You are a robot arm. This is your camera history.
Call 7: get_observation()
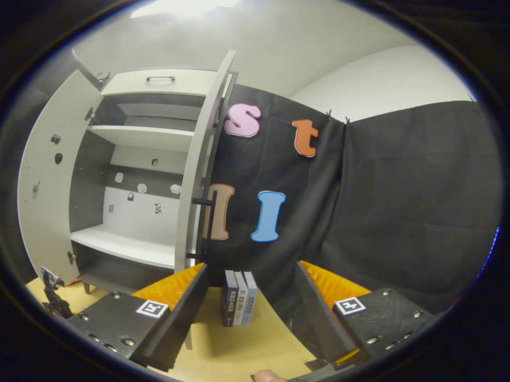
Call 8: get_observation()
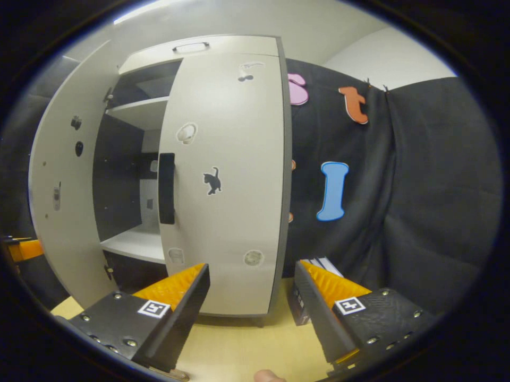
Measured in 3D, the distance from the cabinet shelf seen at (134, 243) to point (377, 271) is 127.9 cm.
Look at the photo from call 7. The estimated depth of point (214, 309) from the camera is 65.5 cm.
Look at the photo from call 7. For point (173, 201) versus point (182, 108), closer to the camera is point (182, 108).
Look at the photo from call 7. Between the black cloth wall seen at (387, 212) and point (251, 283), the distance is 71.9 cm.
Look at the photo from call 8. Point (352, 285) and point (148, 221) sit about 72.4 cm from each other.
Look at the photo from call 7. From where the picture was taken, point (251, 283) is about 59.8 cm away.
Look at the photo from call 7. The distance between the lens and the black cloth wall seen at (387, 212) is 61.5 cm.
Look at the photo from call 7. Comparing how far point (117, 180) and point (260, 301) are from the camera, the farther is point (260, 301).
